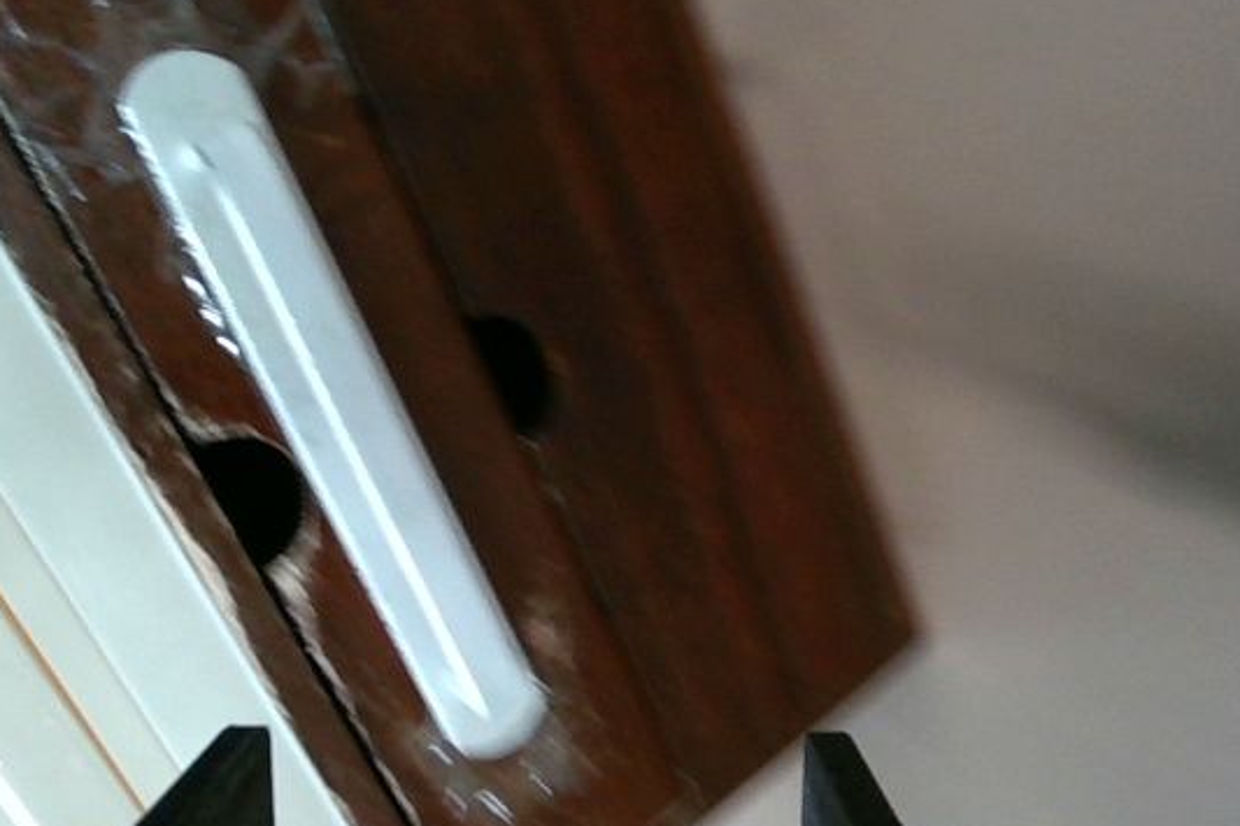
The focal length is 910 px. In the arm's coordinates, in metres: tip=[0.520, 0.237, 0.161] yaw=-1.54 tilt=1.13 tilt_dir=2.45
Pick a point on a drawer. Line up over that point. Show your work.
Drawer: at (545, 259)
Spot straight below the gripper: (1108, 291)
Error right in the picture ≈ -0.118 m
Error up in the picture ≈ -0.026 m (measured in the arm's xy plane; from this camera angle, the point appears above the landing spot)
Picture right, in the arm's axes = (cos(yaw), sin(yaw)) = (cos(-1.54), sin(-1.54)) = (0.031, -1.000)
Picture up, in the arm's axes = (-sin(yaw), cos(yaw)) = (1.000, 0.031)
Move = error right × picture right + error up × picture up = -0.118 × (0.031, -1.000) + (-0.026) × (1.000, 0.031) = (-0.030, 0.117) m
New position = tip + move = (0.520, 0.237) + (-0.030, 0.117) = (0.490, 0.354) m
Length of the move = √((-0.030)² + 0.117²) = 0.121 m
Already lined up (within 0.02 m)? 0.121 ≥ 0.02, so no
